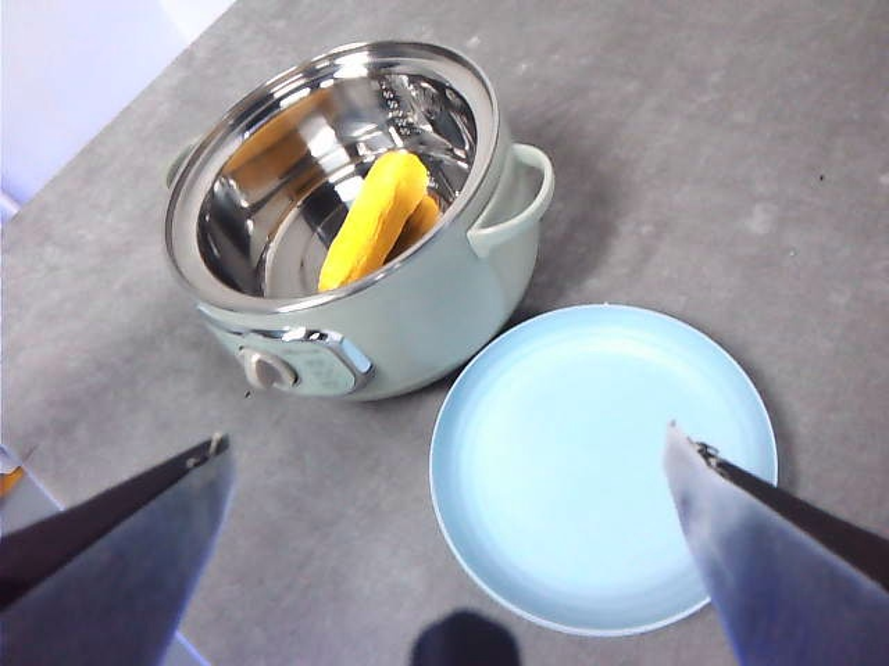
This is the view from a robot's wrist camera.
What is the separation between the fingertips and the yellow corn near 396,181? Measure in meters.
About 0.35 m
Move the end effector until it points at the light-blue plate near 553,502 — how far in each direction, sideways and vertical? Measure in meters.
0.06 m to the right, then 0.16 m down
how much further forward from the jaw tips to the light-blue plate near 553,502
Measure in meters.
About 0.20 m
